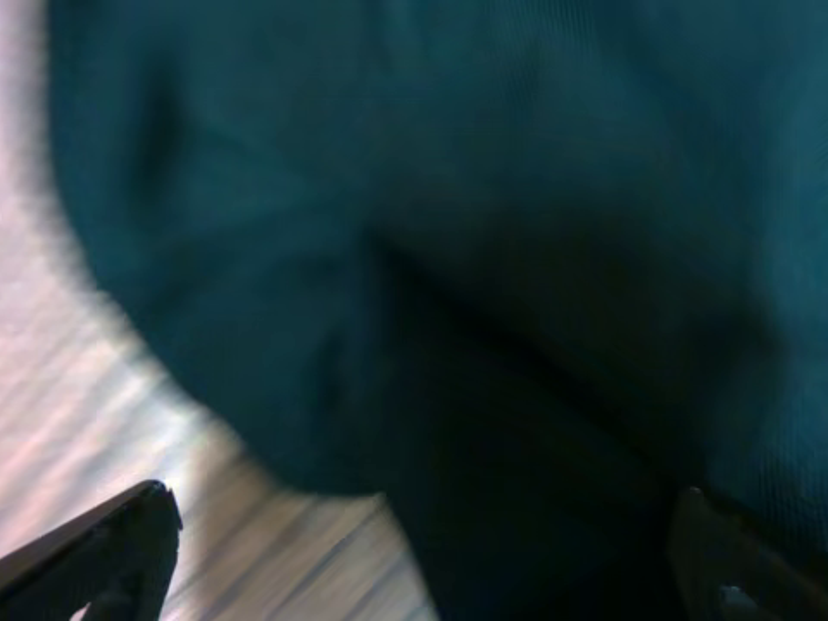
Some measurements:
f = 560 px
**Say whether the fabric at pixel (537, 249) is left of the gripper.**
nope

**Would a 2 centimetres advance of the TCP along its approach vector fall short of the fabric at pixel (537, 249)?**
yep

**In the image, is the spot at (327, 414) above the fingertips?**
yep

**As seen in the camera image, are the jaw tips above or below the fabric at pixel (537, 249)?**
below

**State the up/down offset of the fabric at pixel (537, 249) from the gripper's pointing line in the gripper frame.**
3.6 centimetres up

